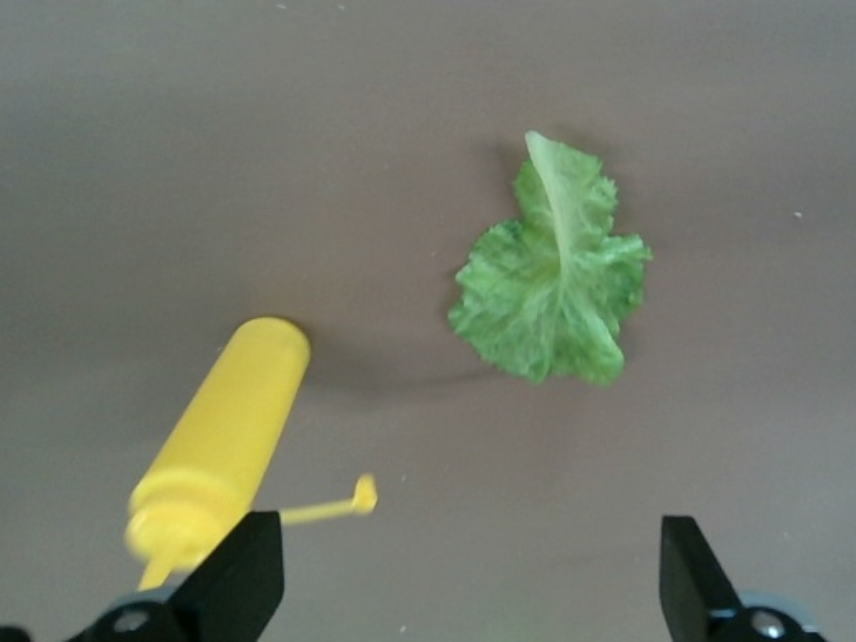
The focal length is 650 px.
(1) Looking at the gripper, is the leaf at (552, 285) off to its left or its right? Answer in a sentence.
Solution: In the photo, the leaf at (552, 285) is found to the right of the gripper.
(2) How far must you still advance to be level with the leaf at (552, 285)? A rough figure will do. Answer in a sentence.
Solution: The fingertips would draw even with the leaf at (552, 285) after a forward move of 21 cm.
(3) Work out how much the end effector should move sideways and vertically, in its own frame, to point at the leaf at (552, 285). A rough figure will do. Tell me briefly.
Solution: Go 3 cm to the right and 4 cm up.
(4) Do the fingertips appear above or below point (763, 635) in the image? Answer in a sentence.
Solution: The fingertips appear above point (763, 635) in the image.
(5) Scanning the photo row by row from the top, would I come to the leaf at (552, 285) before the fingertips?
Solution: Yes.
